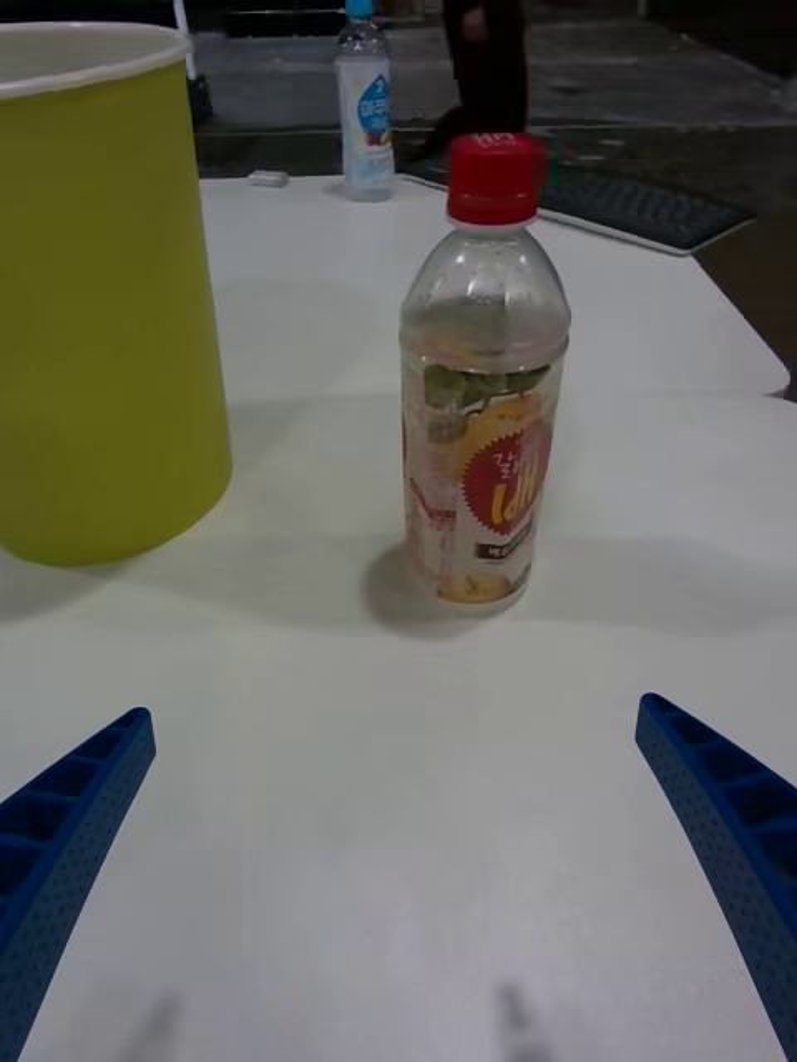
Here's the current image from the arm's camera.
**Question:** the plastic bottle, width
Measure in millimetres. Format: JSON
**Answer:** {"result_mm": 64}

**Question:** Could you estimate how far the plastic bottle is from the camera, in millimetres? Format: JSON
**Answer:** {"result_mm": 244}

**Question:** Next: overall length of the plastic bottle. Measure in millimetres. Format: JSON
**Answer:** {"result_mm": 205}

